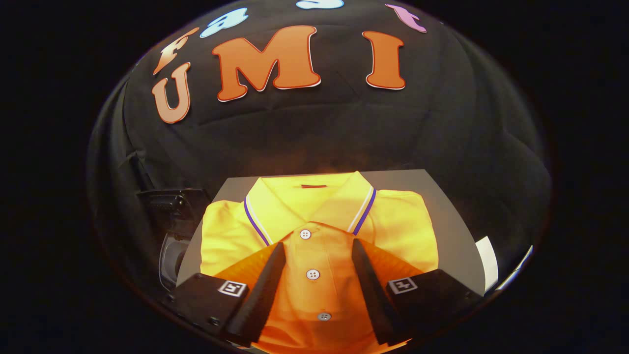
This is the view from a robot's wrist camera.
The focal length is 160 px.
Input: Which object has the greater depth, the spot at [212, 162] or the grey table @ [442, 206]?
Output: The spot at [212, 162]
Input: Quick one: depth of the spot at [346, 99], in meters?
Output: Roughly 0.488 m
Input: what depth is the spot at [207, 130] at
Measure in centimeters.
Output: Roughly 53.5 cm
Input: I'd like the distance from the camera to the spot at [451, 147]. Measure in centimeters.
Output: Roughly 59.4 cm
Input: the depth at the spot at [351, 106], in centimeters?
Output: Roughly 50.9 cm
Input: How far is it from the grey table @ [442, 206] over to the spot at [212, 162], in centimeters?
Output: Roughly 87.0 cm
